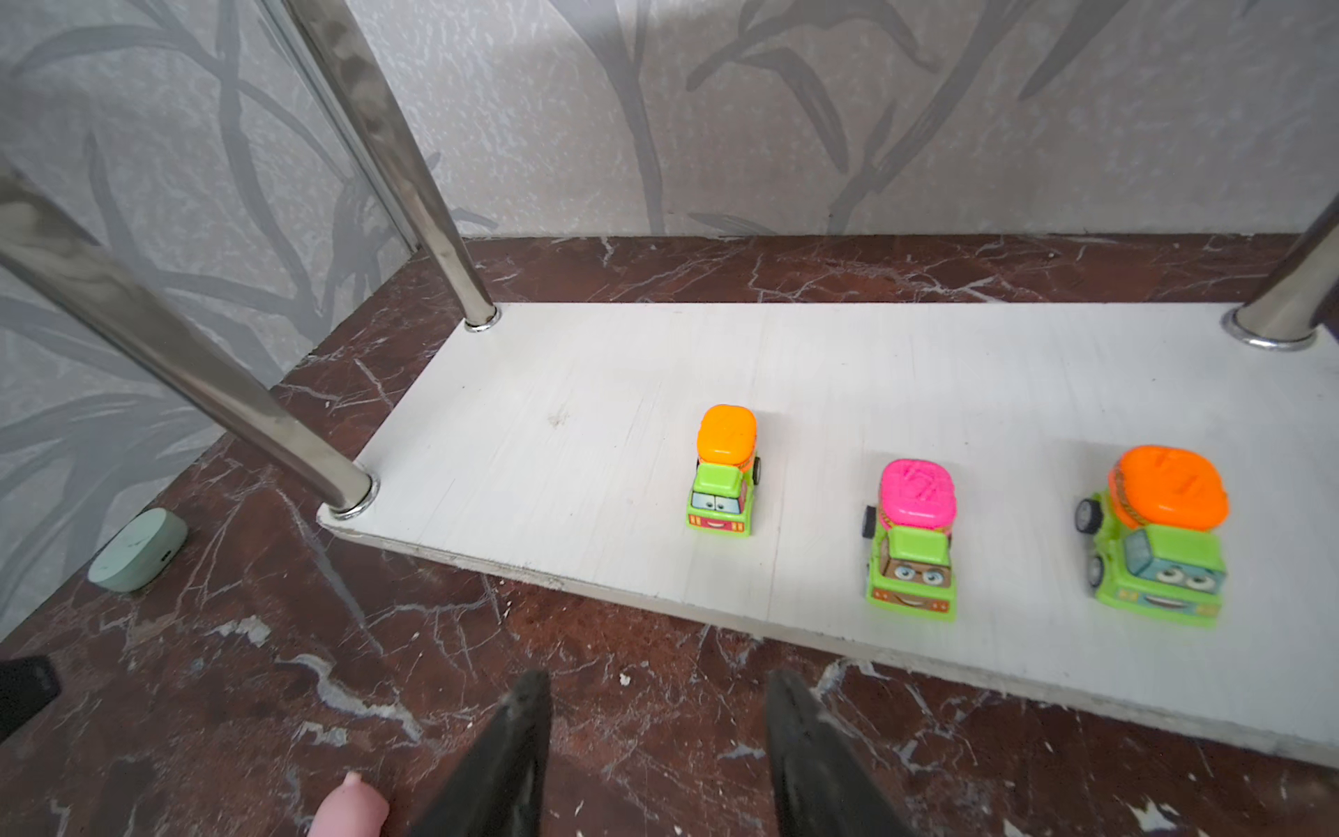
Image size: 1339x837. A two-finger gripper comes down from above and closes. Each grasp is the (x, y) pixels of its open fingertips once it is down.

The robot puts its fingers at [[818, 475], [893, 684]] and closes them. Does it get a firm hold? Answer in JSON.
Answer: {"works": false, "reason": "slips"}

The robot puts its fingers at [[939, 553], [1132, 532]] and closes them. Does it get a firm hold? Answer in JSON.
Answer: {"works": false, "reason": "finger_hits_object"}

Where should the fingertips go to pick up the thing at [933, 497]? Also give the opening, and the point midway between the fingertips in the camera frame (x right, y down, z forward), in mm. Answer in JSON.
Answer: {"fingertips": [[843, 536], [974, 561]], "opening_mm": 47, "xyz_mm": [103, 48, 190]}

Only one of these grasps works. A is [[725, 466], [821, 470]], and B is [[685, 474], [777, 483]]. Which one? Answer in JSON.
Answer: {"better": "B", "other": "finger_hits_object"}

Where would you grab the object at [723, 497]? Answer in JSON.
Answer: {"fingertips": [[681, 477], [778, 491]]}

